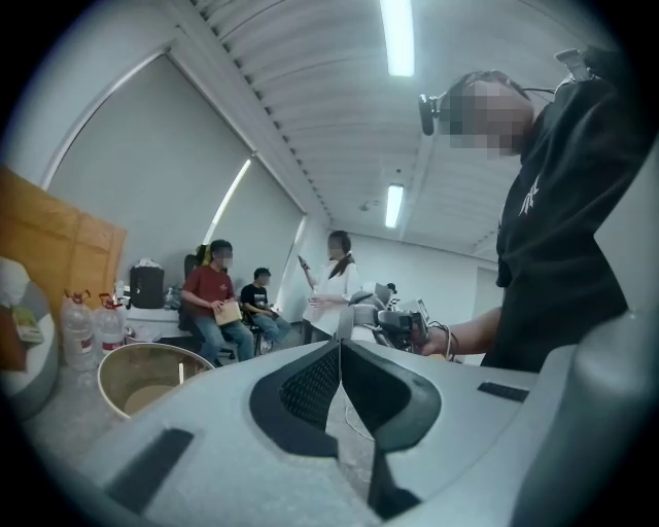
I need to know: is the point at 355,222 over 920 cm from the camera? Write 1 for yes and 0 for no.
0
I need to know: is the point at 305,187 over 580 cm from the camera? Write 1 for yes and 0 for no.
0
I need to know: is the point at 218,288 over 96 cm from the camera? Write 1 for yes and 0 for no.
1
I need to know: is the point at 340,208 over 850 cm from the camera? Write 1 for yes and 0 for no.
0
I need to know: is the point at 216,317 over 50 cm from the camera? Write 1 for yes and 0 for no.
1
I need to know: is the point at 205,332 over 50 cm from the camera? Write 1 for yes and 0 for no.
1
